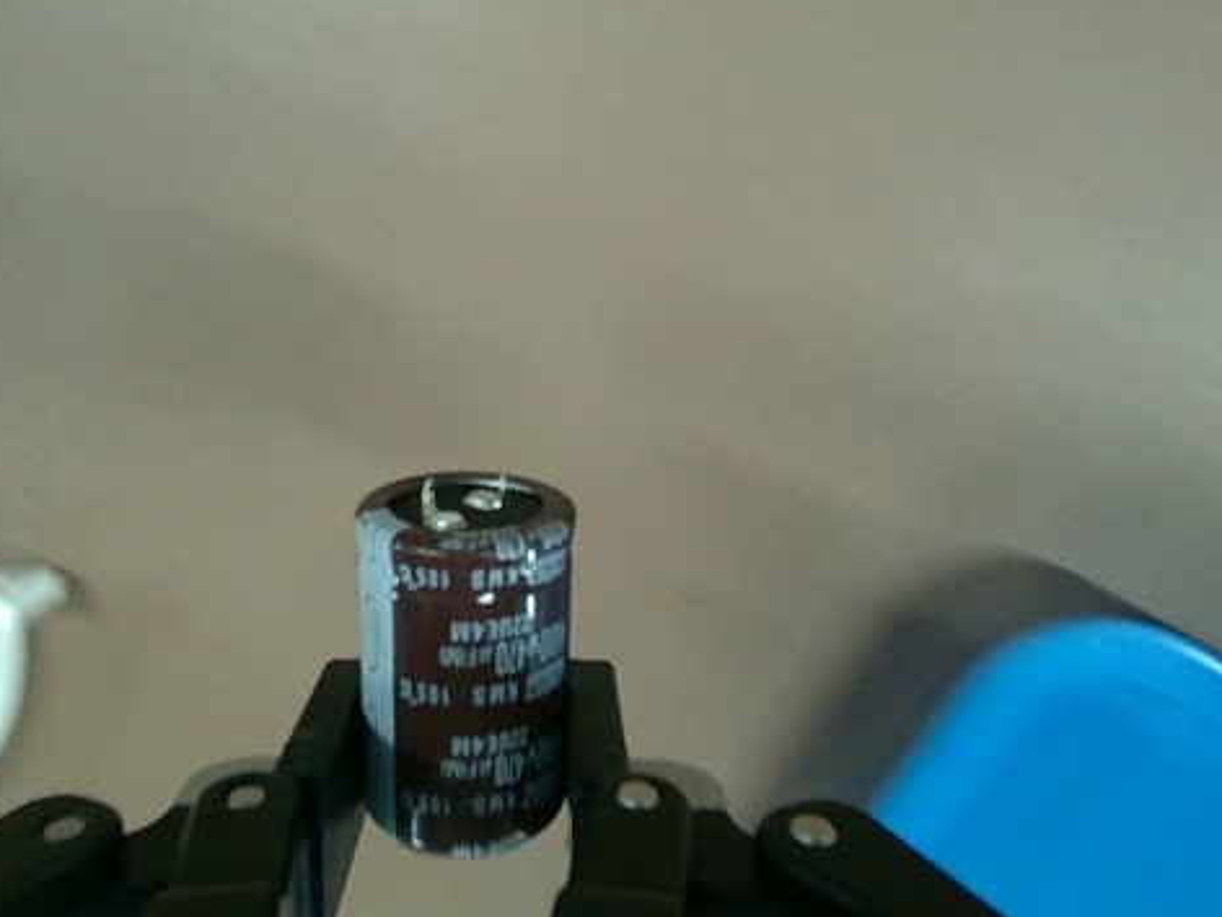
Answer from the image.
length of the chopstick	Not in view.
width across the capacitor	2.8 cm.
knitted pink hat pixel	Not in the image.
